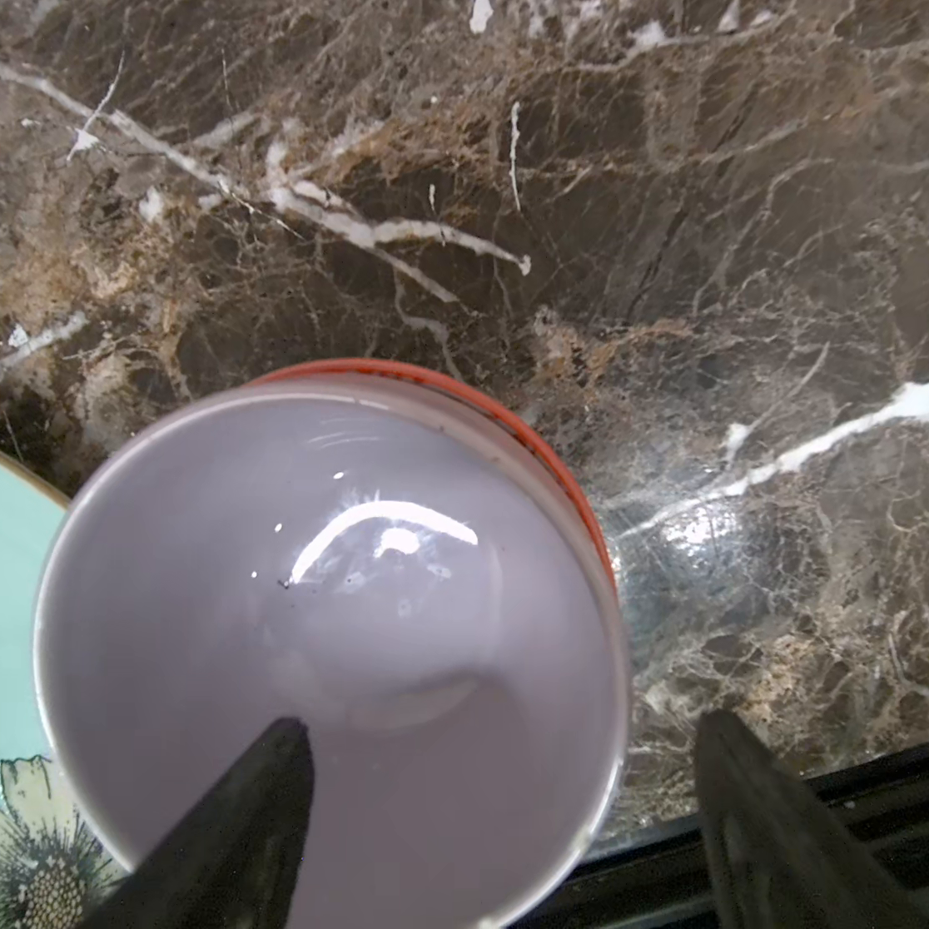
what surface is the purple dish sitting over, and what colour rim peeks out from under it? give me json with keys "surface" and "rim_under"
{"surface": "brown marble-look countertop", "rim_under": "orange-red"}
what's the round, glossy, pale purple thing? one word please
bowl
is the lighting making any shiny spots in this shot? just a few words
yes, bright glare spots
Operator check: the lavender bowl @ (314, 605) left or right of TCP?
Looks like left.
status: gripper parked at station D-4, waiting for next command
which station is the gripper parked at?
the gripper is parked at station D-4.
